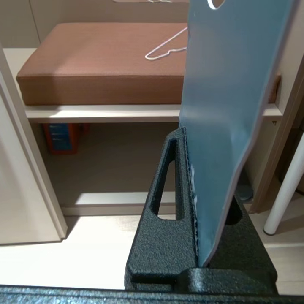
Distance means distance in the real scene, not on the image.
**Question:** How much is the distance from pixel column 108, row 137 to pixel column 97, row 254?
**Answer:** 501 mm

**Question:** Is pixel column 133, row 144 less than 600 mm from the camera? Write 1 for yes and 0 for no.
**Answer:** 0

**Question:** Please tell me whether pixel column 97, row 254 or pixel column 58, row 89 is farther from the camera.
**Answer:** pixel column 97, row 254

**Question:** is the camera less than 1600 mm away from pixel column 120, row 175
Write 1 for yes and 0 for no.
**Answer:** 1

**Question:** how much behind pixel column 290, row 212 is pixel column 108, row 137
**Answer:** 229 mm

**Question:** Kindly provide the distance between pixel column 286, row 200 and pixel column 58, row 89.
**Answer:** 703 mm

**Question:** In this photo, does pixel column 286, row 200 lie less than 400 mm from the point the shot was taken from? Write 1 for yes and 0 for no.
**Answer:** 0

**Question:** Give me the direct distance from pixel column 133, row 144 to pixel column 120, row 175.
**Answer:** 171 mm

